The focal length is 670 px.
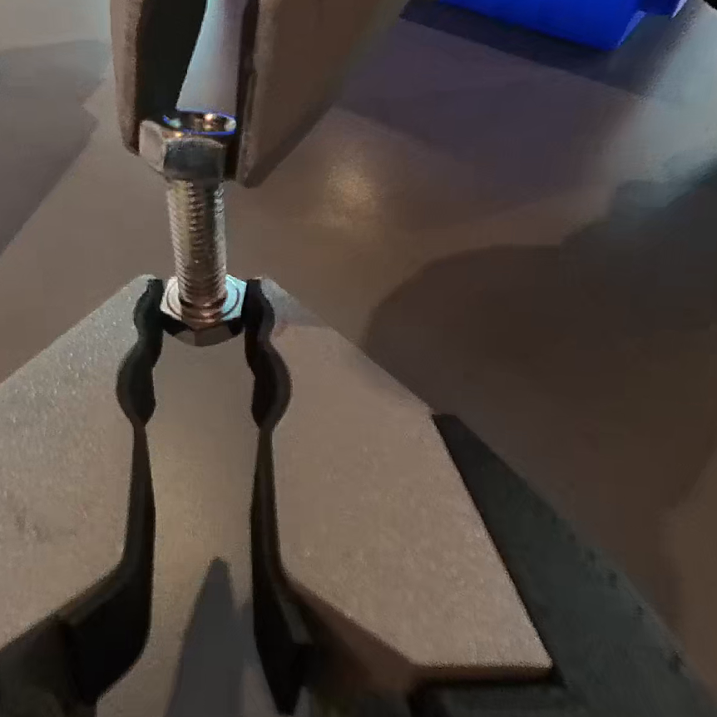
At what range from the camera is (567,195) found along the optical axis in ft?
1.023

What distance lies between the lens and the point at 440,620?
0.072 m

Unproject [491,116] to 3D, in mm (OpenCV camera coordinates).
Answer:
(57, -116, 343)

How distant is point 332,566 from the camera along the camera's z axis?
2.93 inches

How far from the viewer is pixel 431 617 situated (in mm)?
72

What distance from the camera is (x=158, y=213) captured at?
275 millimetres

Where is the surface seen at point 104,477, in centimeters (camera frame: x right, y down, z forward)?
(-3.3, 1.5, 8.0)

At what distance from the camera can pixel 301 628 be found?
0.070 meters

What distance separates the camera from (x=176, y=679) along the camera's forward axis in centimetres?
17.2

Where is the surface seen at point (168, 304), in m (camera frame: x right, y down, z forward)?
(-0.038, -0.010, 0.126)

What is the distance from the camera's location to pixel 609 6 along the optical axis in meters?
0.365

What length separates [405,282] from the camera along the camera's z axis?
270 mm
